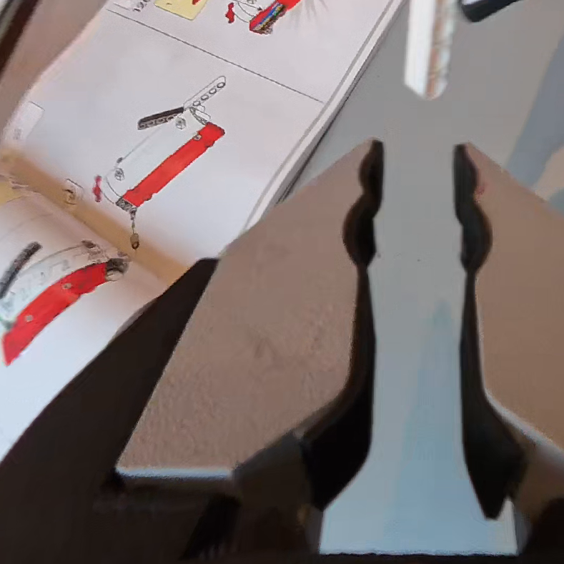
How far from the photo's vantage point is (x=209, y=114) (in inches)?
12.17

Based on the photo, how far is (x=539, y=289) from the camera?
0.08m

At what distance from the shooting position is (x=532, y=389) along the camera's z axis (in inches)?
2.76

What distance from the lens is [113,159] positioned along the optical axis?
33.0 centimetres

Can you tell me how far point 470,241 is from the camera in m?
0.10

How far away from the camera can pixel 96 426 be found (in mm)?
79

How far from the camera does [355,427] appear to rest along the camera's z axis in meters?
0.08
